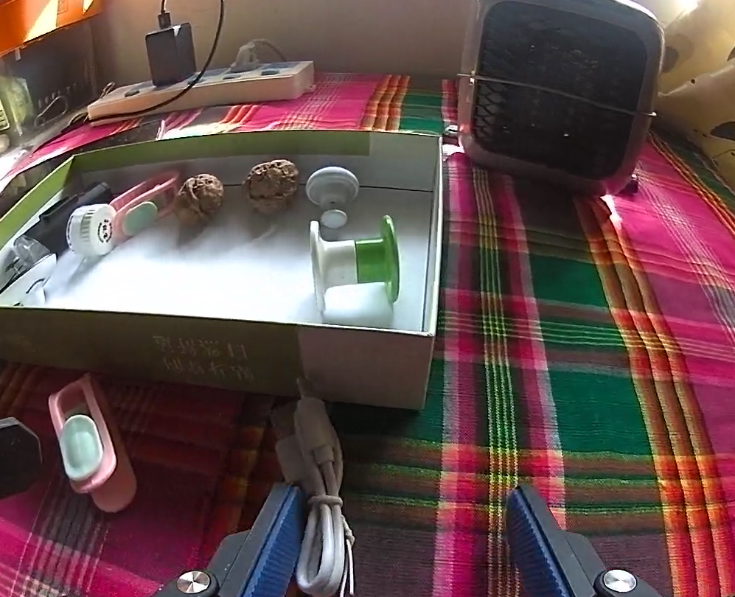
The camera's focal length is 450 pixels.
Comparing the box at pixel [184, 357] with the small heater at pixel [560, 84], the nearer to the camera is the box.
In the real scene, the box at pixel [184, 357] and the power strip at pixel [206, 88] are separated by 37 cm, point to point.
In camera coordinates, the surface at [632, 65] has a depth of 20 cm.
The power strip at pixel [206, 88] has a depth from the camera of 40 cm.
Seen from the camera, the surface at [654, 294] lies at a depth of 19 cm.
The estimated depth of the surface at [92, 247] from the camera is 20 cm.
